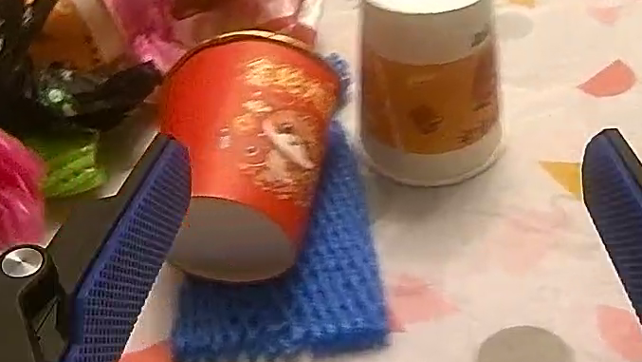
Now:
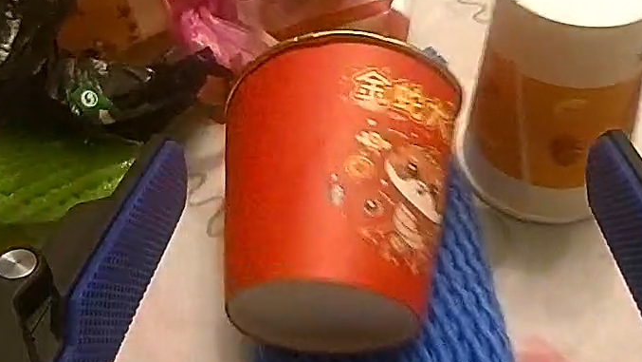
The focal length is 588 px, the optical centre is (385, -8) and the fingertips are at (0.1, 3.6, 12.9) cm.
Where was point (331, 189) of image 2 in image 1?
[221, 140]
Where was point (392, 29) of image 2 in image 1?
[294, 35]
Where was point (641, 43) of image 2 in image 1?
[479, 25]
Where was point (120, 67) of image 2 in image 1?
[81, 75]
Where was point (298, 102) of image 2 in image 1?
[203, 85]
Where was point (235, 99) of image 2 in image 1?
[164, 92]
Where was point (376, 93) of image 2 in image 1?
[262, 74]
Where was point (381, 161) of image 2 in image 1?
[261, 120]
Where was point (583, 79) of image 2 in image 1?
[425, 57]
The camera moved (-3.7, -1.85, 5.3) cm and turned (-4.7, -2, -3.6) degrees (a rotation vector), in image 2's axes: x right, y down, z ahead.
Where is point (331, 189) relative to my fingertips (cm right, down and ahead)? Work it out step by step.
Match in image 1: (221, 140)
Lens distortion: small
Corrected for the turn = (221, 140) rotated by (4.7, 2, 3.6) degrees = (238, 79)
Parallax in y = 79 - 189 = -110 px
Pixels from centre = 79 - (-8) = 87 px
Depth = (focal length * move down - pixels from centre * move ahead) / parallax = (588 * (-1.85) - 87 * 5.3) / (-110) = (-1087.8 - 461.1) / (-110) = -1548.9 / (-110) = 14.1 cm
Right of the camera: about -1.4 cm
Down from the camera: about 4.9 cm
From the fingertips = (right, down, depth) - fingertips = (-1.4, 4.9, 14.1) - (0.1, 3.6, 12.9) = (-1.5, 1.3, 1.2) cm
Between the fingers? maybe
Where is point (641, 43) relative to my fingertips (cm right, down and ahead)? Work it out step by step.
Match in image 1: (479, 25)
Lens distortion: too large to triangulate
Estimated depth: about 16.8 cm
Right of the camera: about 7.9 cm
Down from the camera: about 1.6 cm
From the fingertips = (right, down, depth) - fingertips = (7.9, 1.6, 16.8) - (0.1, 3.6, 12.9) = (7.8, -2.0, 3.9) cm
Between the fingers? no
